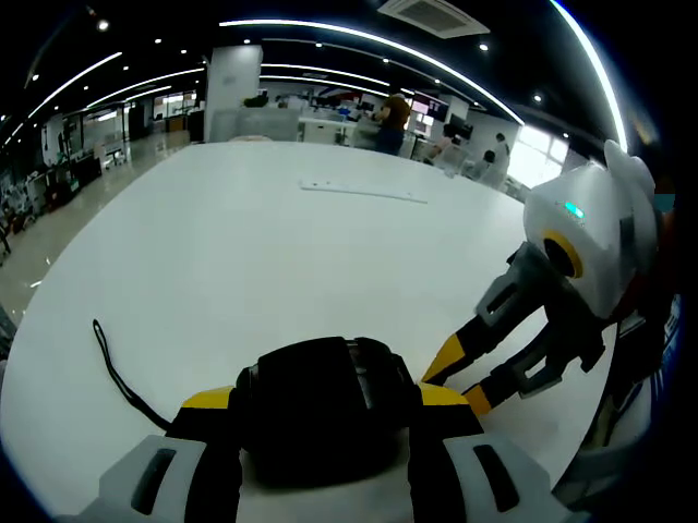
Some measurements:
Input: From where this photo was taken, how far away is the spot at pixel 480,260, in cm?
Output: The spot at pixel 480,260 appears at a camera distance of 34.3cm.
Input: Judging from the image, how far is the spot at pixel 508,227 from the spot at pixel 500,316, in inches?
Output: The segment joining the spot at pixel 508,227 and the spot at pixel 500,316 has a length of 25.8in.
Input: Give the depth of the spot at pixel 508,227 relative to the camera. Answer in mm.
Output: The camera sees the spot at pixel 508,227 at a depth of 578mm.
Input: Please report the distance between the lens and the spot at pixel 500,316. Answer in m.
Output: In this image, the depth of the spot at pixel 500,316 is roughly 0.129m.
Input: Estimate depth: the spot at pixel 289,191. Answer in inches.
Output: In this image, the depth of the spot at pixel 289,191 is roughly 15.9in.
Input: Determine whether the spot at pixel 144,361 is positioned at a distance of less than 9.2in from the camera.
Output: yep
